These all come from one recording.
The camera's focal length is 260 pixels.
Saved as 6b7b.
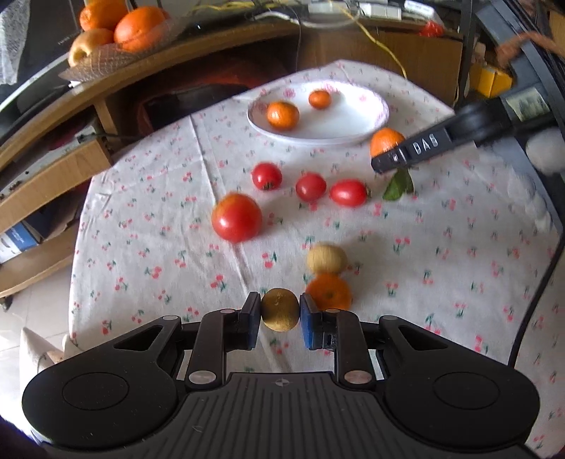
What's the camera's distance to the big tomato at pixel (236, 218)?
8.2 inches
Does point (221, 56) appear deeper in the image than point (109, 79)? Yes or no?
Yes
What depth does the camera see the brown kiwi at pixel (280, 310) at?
5.5 inches
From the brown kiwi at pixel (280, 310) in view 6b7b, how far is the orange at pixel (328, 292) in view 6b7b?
1.8 inches
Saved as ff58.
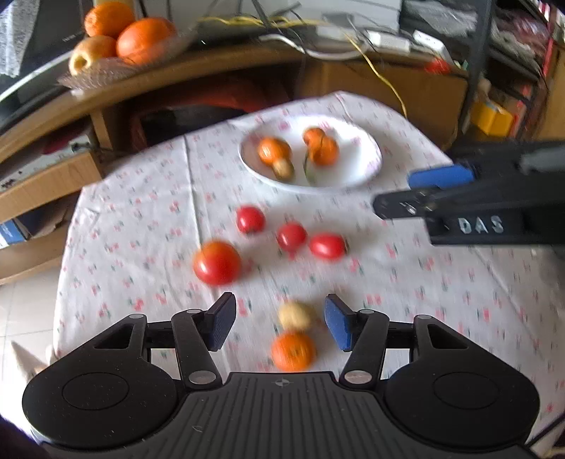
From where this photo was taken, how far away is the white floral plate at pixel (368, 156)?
12.9 inches
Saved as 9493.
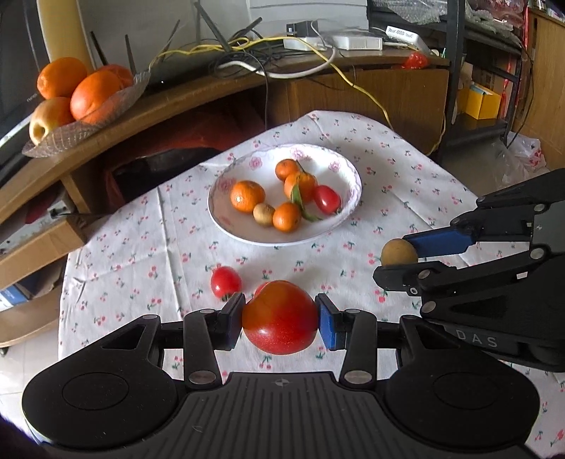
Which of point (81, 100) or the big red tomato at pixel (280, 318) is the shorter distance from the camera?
The big red tomato at pixel (280, 318)
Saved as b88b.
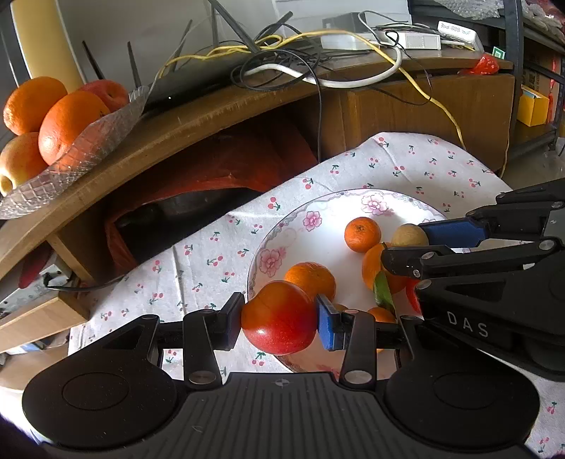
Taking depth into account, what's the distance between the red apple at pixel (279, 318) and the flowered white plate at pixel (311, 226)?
5.5 inches
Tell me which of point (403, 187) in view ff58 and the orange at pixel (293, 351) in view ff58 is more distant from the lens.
Point (403, 187) in view ff58
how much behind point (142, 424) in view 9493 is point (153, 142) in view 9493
14.9 inches
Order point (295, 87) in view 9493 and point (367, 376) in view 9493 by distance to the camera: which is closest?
Point (367, 376) in view 9493
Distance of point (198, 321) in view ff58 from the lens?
4.0 inches
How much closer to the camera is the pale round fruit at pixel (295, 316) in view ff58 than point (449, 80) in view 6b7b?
12.4 inches
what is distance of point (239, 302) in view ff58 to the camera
9.0 inches
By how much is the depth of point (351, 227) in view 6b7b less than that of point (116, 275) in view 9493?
2.3 inches
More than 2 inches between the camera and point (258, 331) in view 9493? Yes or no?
Yes
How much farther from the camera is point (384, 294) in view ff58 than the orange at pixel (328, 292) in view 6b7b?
2.3 inches
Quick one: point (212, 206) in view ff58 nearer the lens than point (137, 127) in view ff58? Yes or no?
Yes
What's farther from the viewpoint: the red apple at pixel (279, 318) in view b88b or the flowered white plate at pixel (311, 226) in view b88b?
The flowered white plate
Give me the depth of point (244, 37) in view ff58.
15.4 inches
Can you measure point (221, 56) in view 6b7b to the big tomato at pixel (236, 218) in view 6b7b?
17.5 inches
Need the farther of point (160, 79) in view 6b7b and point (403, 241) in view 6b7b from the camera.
Point (160, 79) in view 6b7b
